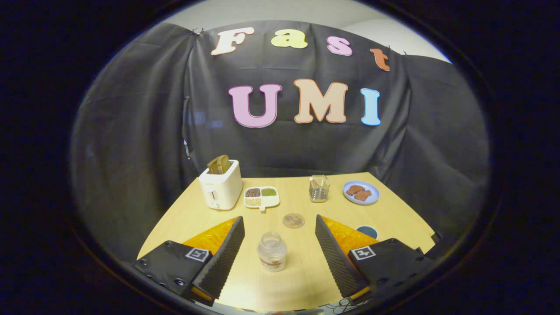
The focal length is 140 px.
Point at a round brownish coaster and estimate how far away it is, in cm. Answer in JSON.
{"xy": [293, 220], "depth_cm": 48.7}
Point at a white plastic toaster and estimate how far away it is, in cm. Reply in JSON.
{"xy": [220, 188], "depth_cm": 48.1}
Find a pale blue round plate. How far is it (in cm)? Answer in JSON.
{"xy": [361, 192], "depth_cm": 63.1}
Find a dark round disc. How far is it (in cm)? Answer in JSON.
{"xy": [367, 230], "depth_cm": 32.6}
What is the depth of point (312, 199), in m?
0.600
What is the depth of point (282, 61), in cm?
67.1
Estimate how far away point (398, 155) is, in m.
0.940
